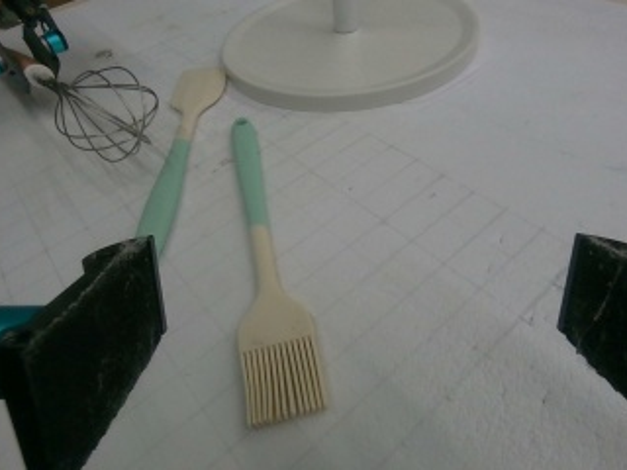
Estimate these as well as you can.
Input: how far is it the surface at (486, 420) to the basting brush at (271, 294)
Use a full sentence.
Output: The basting brush at (271, 294) lies at a distance from the surface at (486, 420) of about 97 mm.
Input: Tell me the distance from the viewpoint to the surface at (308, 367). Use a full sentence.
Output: The depth at the surface at (308, 367) is 163 mm.
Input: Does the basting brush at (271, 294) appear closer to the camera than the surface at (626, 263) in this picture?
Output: Nope
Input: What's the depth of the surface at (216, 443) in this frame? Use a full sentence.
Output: In this image, the depth of the surface at (216, 443) is roughly 155 mm.
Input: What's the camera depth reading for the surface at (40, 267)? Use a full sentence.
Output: The estimated depth of the surface at (40, 267) from the camera is 226 mm.
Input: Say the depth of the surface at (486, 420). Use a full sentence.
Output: The surface at (486, 420) sits 148 mm from the camera.
